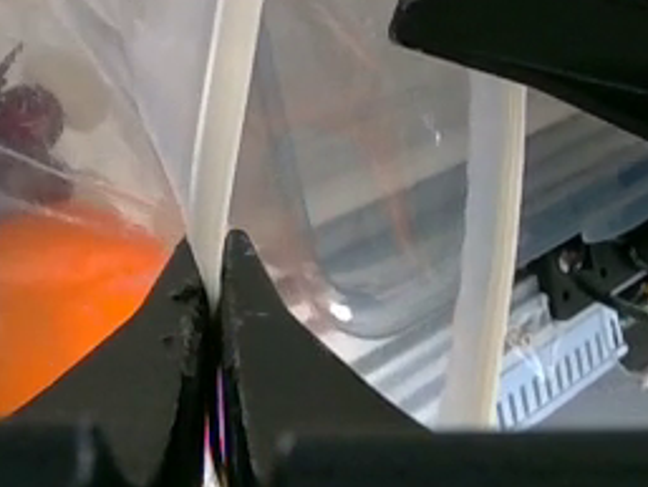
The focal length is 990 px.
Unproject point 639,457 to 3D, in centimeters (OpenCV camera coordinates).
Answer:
(1.0, 0.7, 3.5)

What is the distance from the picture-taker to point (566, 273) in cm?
57.2

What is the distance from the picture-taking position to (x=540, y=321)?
57.3cm

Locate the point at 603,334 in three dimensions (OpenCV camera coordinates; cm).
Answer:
(16.7, 5.2, 62.2)

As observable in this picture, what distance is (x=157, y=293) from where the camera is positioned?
11.5cm

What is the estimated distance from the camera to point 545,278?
0.57 meters

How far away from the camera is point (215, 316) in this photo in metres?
0.11

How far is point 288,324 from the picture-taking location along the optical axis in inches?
4.17

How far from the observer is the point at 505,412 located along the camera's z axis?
0.56 m

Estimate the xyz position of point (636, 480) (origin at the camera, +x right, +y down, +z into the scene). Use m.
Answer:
(0.010, 0.008, 0.034)

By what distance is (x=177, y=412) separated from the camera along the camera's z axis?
0.08m

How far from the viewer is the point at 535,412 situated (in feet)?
1.89
